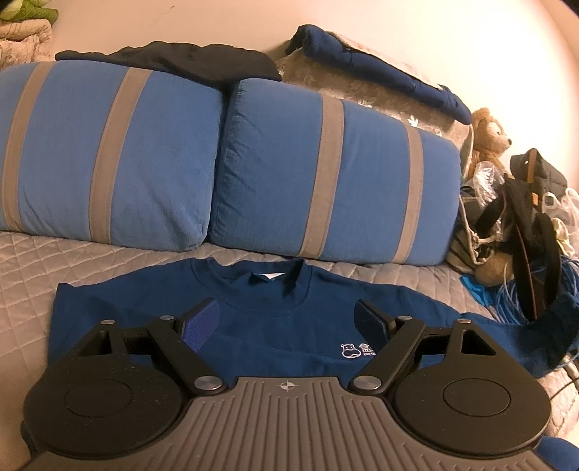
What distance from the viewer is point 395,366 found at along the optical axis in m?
0.065

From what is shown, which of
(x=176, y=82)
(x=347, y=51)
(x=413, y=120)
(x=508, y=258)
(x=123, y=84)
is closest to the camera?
(x=123, y=84)

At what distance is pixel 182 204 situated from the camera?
1.305 ft

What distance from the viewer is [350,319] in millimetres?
375

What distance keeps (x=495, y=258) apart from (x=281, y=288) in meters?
0.558

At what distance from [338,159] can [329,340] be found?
306 millimetres

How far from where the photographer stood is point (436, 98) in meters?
0.538

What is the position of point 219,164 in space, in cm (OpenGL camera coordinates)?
(-11.3, 13.2, -42.9)

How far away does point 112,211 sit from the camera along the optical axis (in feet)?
1.174

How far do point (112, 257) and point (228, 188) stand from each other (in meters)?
0.226

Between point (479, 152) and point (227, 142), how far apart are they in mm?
884

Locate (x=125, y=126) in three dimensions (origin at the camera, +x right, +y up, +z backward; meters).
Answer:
(-0.254, 0.183, -0.337)

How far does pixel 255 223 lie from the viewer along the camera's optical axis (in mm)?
451

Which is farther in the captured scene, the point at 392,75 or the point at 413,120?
the point at 413,120

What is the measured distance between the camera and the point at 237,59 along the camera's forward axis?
43.8 cm

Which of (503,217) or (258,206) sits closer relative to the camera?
(258,206)

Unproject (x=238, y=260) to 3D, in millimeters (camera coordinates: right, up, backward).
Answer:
(-81, -29, -443)

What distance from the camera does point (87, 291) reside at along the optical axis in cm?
25.9

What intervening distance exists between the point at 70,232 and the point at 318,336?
43.0 centimetres

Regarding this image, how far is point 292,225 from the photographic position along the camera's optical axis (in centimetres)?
46.5

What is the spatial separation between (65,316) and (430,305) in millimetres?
533

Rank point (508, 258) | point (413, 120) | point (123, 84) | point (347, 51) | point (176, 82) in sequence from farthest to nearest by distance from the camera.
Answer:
point (413, 120), point (508, 258), point (347, 51), point (176, 82), point (123, 84)

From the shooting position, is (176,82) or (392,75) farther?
(392,75)
